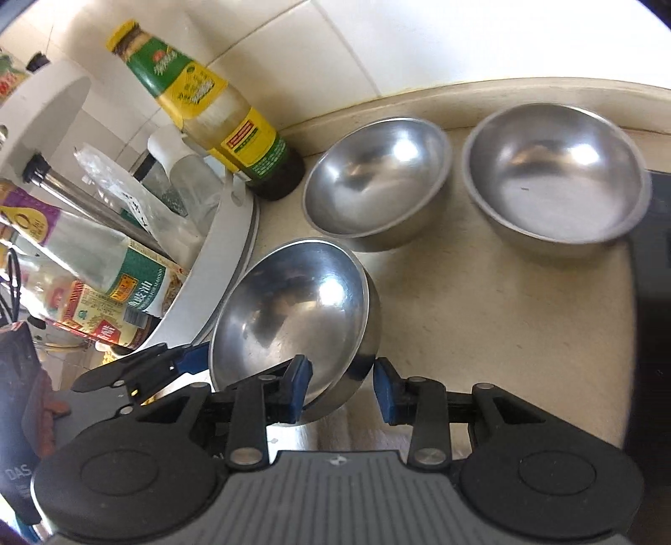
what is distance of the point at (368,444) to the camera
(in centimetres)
That's 17.3 centimetres.
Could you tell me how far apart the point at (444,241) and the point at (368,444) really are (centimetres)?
Close to 14.6 centimetres.
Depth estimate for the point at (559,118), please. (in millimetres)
Looks like 143 millimetres.
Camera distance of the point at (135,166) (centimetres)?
Somewhere near 37.1 centimetres.
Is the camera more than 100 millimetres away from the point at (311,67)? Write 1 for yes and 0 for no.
1
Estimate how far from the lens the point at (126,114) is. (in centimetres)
Maybe 34.2 centimetres.
